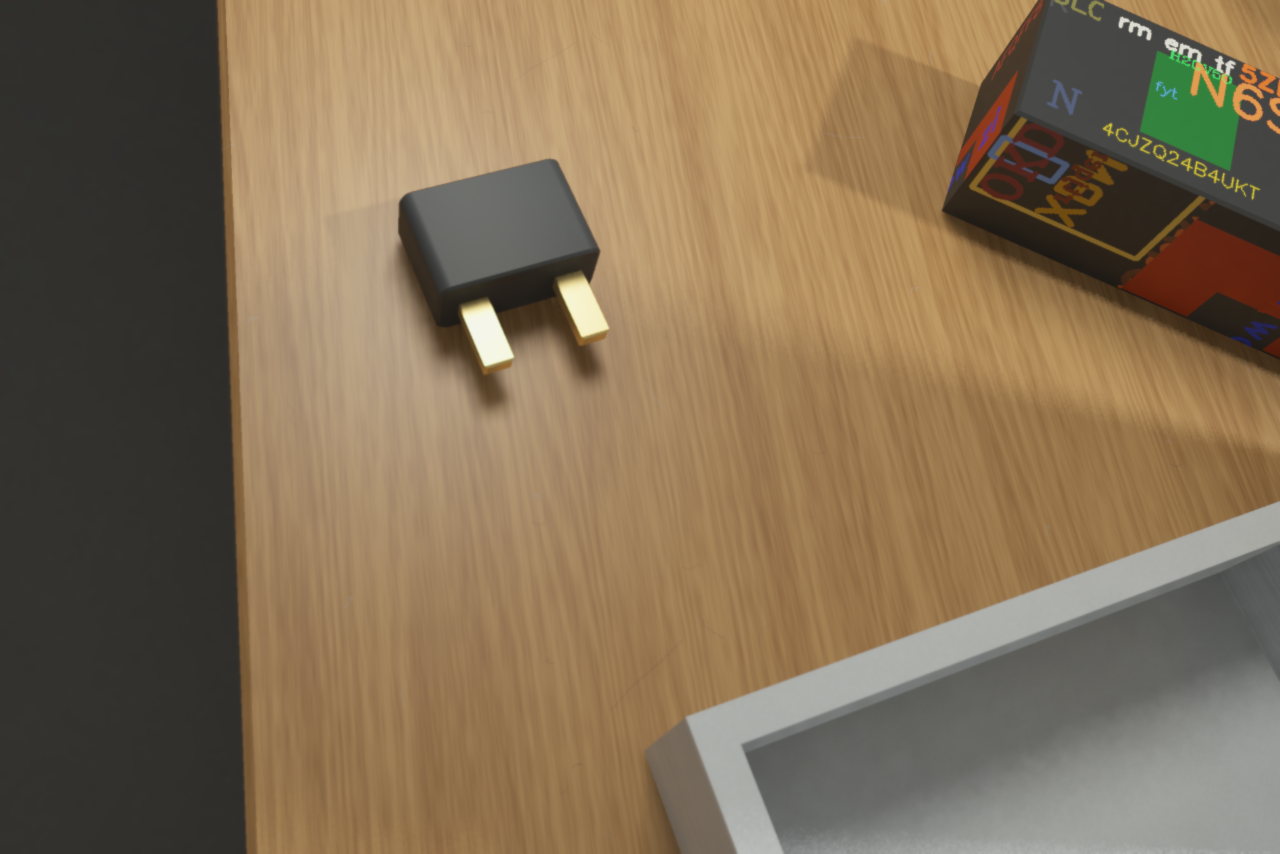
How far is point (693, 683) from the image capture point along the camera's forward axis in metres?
0.236

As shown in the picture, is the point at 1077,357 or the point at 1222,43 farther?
the point at 1222,43

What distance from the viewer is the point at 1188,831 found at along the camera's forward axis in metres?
0.241

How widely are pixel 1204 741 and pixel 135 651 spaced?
783 mm

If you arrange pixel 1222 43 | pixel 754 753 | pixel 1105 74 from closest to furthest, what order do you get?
pixel 754 753, pixel 1105 74, pixel 1222 43

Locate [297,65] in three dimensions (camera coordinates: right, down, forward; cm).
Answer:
(-8.1, -8.5, 27.8)

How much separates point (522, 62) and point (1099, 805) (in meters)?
0.213

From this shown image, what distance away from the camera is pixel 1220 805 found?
0.245m

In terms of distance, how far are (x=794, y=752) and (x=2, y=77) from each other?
105.4cm

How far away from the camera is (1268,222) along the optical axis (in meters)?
0.265

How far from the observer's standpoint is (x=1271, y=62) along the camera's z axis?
347mm

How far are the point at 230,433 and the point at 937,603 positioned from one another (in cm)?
78.7

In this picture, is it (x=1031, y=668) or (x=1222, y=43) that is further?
(x=1222, y=43)

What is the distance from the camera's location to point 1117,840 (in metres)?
0.237

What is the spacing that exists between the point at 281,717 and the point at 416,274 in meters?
0.097

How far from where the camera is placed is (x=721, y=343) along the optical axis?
0.270 m

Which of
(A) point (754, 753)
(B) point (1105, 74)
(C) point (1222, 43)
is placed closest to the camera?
(A) point (754, 753)

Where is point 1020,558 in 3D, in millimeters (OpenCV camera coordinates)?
(85, 29, 262)

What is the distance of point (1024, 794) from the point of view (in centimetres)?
23.7

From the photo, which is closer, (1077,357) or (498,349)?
(498,349)

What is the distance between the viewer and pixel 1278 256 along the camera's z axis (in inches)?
10.68

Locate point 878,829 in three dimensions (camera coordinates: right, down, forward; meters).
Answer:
(0.046, 0.078, 0.228)

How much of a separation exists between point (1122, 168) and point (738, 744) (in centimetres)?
16.0
